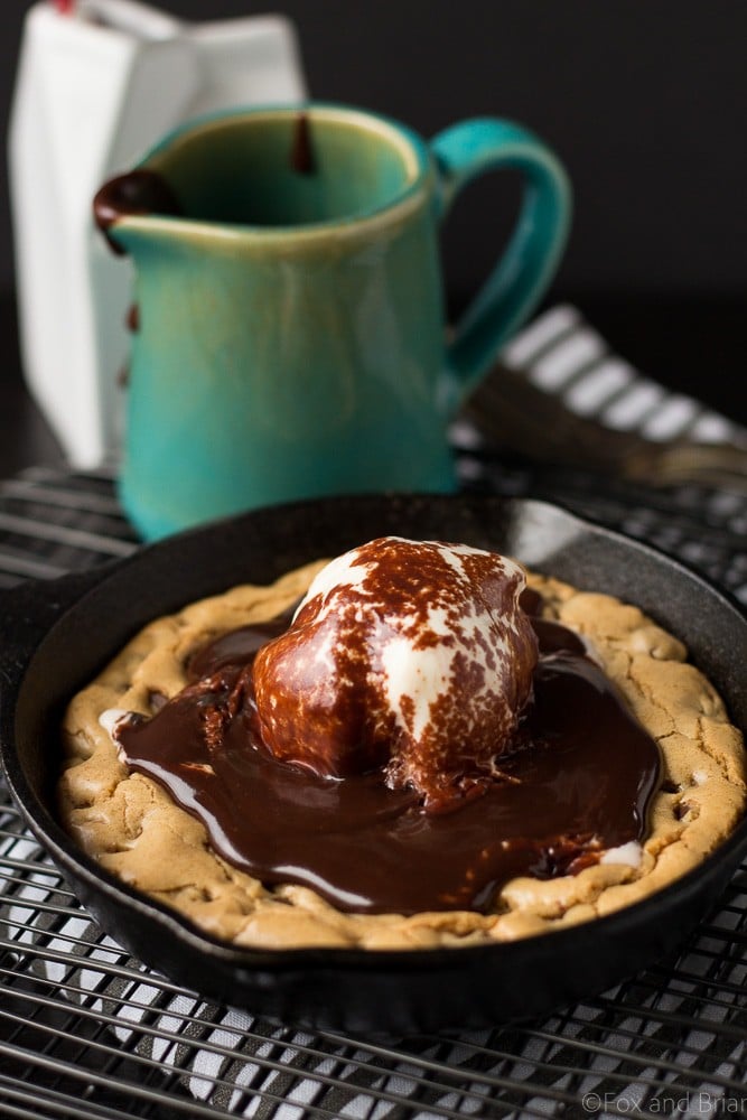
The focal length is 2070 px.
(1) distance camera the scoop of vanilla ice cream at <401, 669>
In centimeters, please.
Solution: 41.3 centimeters
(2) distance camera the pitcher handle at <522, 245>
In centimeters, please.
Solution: 55.6 centimeters
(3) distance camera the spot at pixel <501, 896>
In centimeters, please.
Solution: 40.0 centimeters
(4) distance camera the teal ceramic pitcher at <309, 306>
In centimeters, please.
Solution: 49.3 centimeters
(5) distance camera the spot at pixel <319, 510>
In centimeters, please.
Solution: 49.5 centimeters
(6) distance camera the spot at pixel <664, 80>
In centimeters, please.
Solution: 71.0 centimeters
